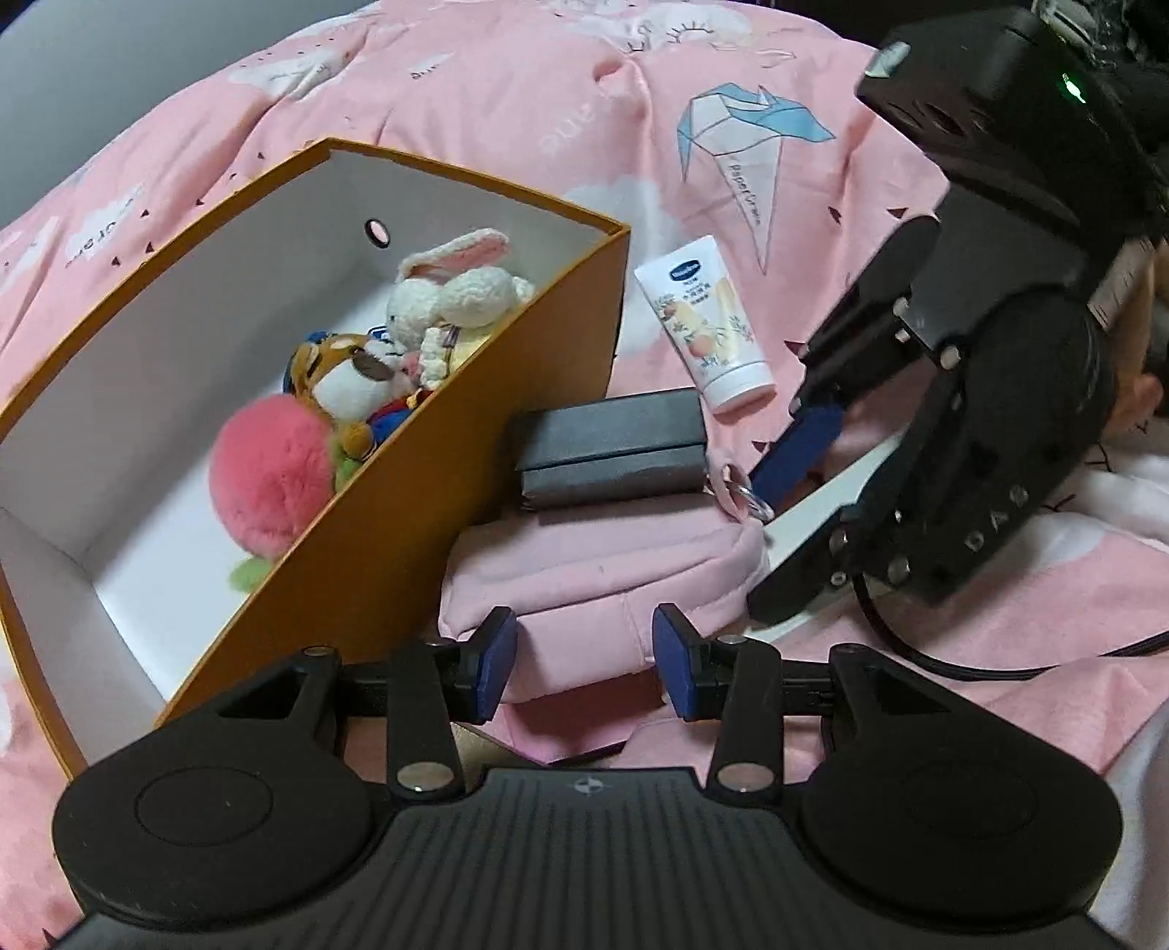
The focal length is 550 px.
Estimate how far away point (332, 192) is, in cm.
29.0
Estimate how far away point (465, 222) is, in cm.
26.4
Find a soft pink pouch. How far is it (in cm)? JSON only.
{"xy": [582, 579], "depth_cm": 16.9}
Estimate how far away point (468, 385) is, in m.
0.179
